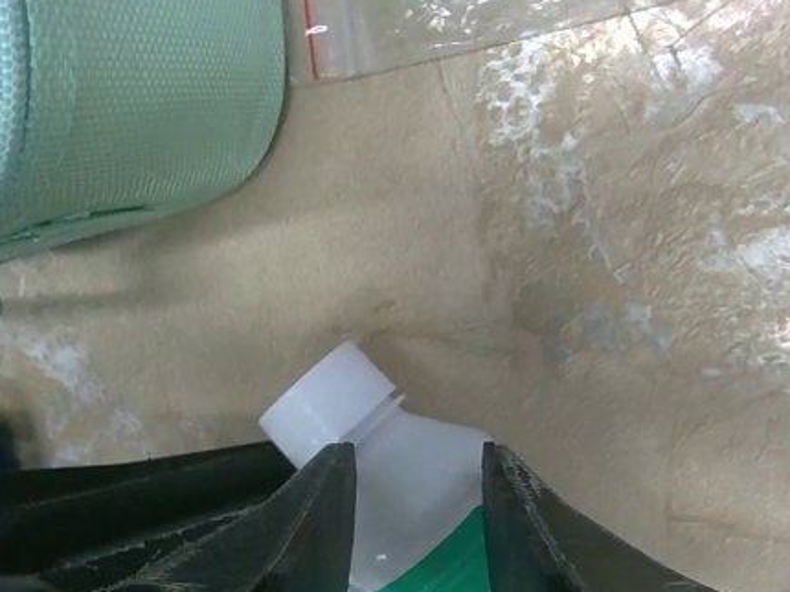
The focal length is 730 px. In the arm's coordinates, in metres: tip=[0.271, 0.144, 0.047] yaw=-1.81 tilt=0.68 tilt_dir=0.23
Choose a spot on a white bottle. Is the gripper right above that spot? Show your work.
White bottle: at (417, 559)
Spot straight below the gripper: (439, 435)
Error right in the image ≈ 0.001 m
Error up in the image ≈ -0.022 m
Image right, in the arm's axes = (cos(yaw), sin(yaw)) = (cos(-1.81), sin(-1.81)) = (-0.237, -0.972)
Image up, in the arm's axes = (-sin(yaw), cos(yaw)) = (0.972, -0.237)
Move = error right × image right + error up × image up = 0.001 × (-0.237, -0.972) + (-0.022) × (0.972, -0.237) = (-0.022, 0.004) m
Goal = tip + move = (0.271, 0.144) + (-0.022, 0.004) = (0.249, 0.148) m
Distance to move = √((-0.022)² + 0.004²) = 0.022 m
Lined up (within 0.02 m)? 0.022 ≥ 0.02, so no
